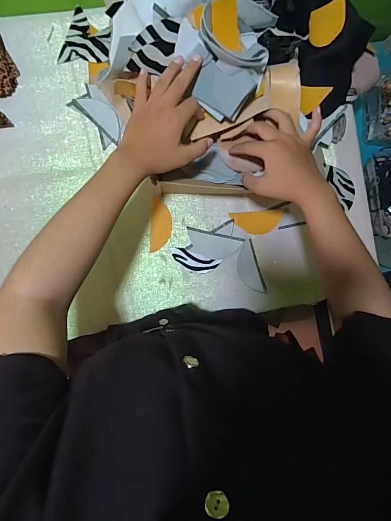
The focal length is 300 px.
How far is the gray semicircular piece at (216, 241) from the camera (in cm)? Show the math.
Opposite edges: (186, 228), (245, 241)
Actual span: about 11.5 cm
Apparent span = sqrt((245 - 186)^2 + (241 - 228)^2) = 60 px
Distance from the camera = focal length * actual span / apparent span = 300 * 11.5 / 60 = 57.5 cm
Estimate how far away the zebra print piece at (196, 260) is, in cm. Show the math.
Opposite edges: (170, 249), (218, 266)
Actual span: about 9.8 cm
Apparent span = sqrt((218 - 170)^2 + (266 - 249)^2) = 51 px
Distance from the camera = focal length * actual span / apparent span = 300 * 9.8 / 51 = 57.6 cm
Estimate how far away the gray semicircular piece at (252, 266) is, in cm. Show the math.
Opposite edges: (246, 239), (263, 293)
Actual span: about 10.9 cm
Apparent span = sqrt((263 - 246)^2 + (293 - 239)^2) = 57 px
Distance from the camera = focal length * actual span / apparent span = 300 * 10.9 / 57 = 57.4 cm
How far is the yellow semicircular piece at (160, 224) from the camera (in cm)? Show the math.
Opposite edges: (158, 196), (157, 251)
Actual span: about 10.5 cm
Apparent span = sqrt((158 - 157)^2 + (251 - 196)^2) = 55 px
Distance from the camera = focal length * actual span / apparent span = 300 * 10.5 / 55 = 57.3 cm
